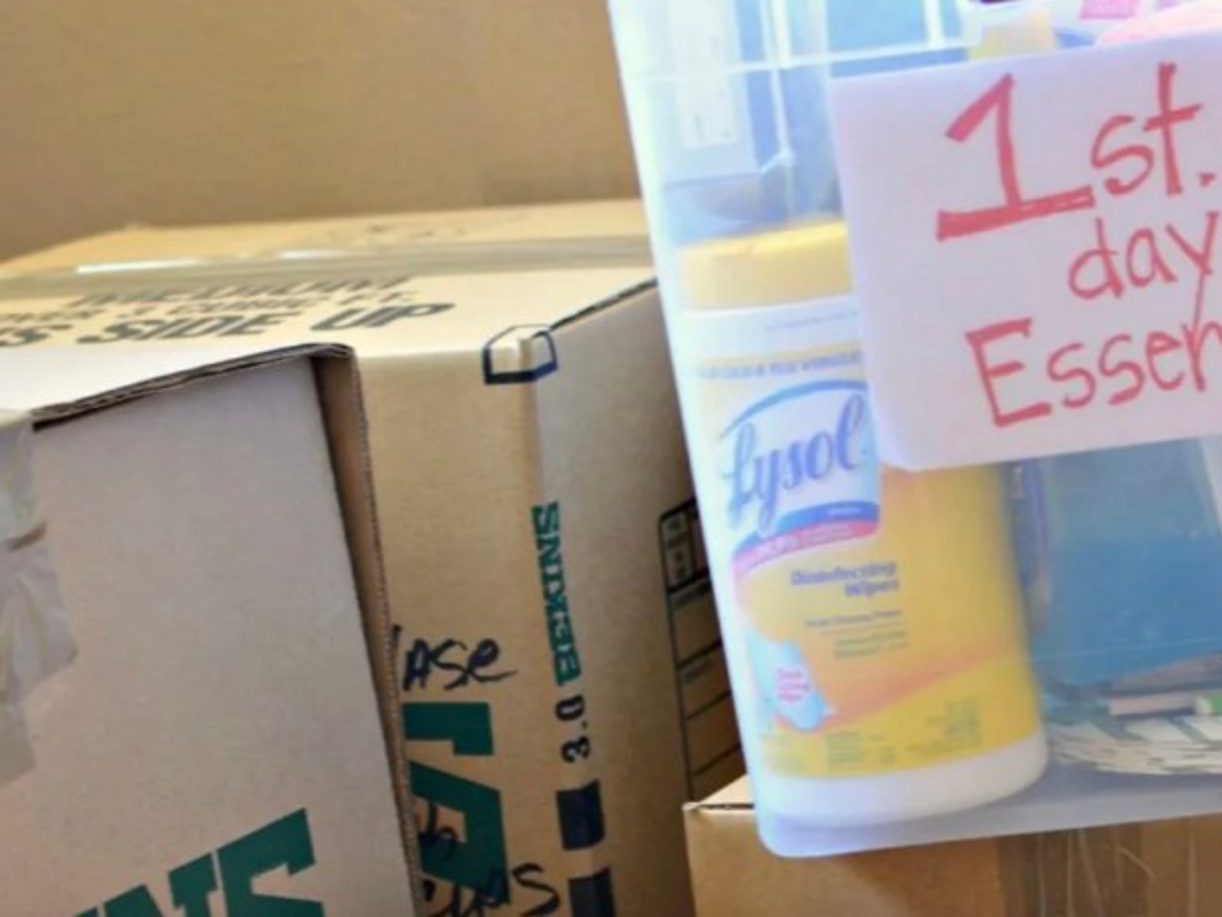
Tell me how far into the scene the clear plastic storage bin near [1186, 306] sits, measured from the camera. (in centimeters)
118 cm

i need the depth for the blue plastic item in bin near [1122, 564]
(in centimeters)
124 cm

